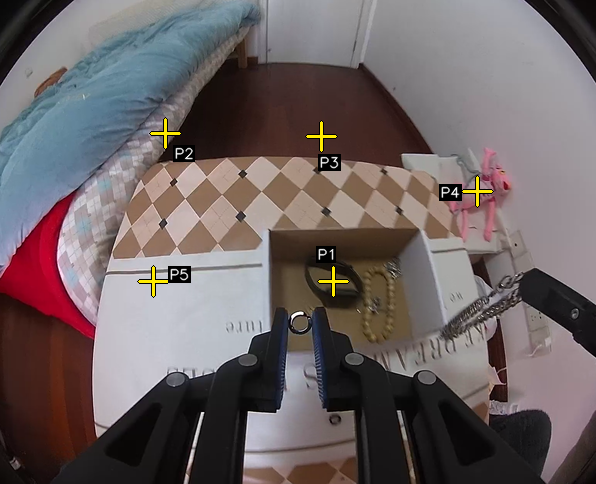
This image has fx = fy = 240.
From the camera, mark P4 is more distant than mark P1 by 359 millimetres.
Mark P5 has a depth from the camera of 269 millimetres.
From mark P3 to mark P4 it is 809 millimetres.
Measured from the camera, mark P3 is 1152 millimetres away.
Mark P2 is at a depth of 466 millimetres.
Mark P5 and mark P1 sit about 235 millimetres from each other.
